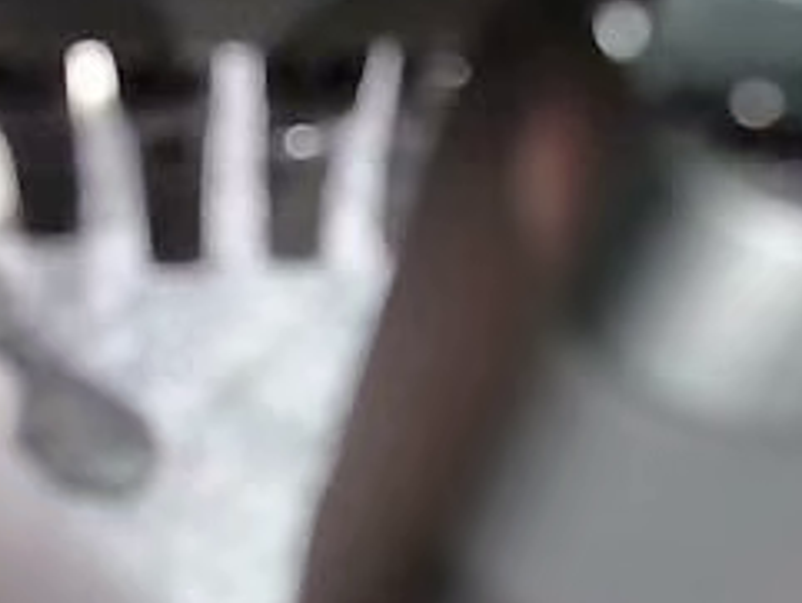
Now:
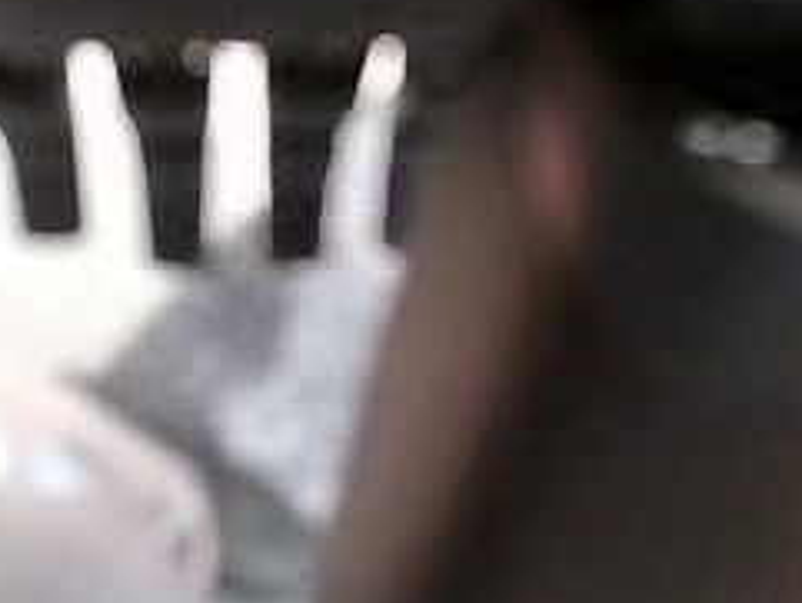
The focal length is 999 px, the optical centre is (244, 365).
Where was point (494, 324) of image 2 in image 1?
on the gripper
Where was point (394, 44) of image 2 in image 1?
on the gripper
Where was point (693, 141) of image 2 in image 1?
on the gripper
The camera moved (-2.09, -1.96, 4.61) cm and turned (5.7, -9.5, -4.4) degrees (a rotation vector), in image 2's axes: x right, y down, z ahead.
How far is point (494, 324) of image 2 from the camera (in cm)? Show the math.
Same point in image 1: it moves with the camera, so can't triangulate
Depth by eye ≈ 5.5 cm
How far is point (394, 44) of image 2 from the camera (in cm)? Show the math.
Same point in image 1: it moves with the camera, so can't triangulate
Depth by eye ≈ 6.5 cm
